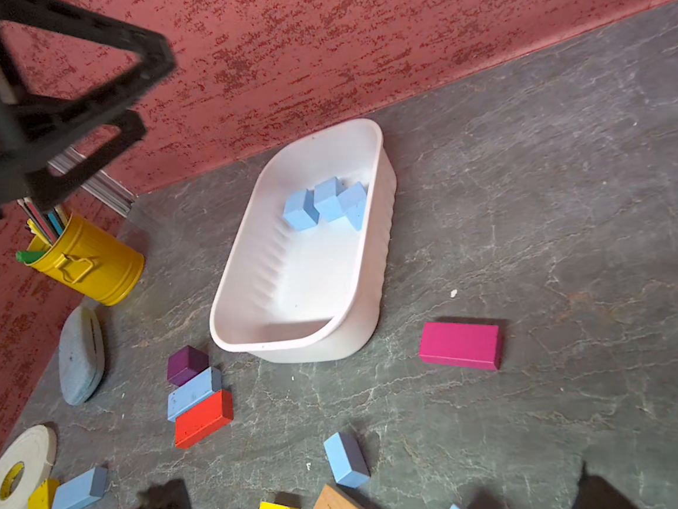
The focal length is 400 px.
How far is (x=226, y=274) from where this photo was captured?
0.41 meters

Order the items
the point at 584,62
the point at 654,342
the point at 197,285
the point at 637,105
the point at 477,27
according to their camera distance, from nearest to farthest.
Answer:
the point at 654,342
the point at 637,105
the point at 584,62
the point at 477,27
the point at 197,285

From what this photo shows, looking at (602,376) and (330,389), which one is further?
(330,389)

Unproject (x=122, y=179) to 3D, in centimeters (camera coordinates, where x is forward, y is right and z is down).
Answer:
(84.2, -42.5, -13.6)

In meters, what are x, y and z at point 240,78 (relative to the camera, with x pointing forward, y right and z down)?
(0.584, -0.133, -0.226)

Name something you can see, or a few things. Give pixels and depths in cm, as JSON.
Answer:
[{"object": "long blue block", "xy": [194, 392], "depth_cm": 42.4}]

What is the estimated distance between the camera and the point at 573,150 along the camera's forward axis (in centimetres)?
34.5

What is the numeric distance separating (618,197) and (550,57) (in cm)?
19.7

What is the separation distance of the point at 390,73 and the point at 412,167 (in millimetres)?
154

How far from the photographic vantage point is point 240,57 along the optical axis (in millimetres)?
559

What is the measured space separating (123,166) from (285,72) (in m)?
0.42

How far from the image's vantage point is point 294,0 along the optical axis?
0.48 m

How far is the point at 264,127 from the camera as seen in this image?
2.131 feet

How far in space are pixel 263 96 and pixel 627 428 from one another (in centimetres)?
56.7

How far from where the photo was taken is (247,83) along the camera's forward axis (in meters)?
0.59

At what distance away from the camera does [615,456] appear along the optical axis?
21.7cm

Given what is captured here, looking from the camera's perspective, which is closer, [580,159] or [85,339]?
[580,159]

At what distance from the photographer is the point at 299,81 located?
0.57 metres
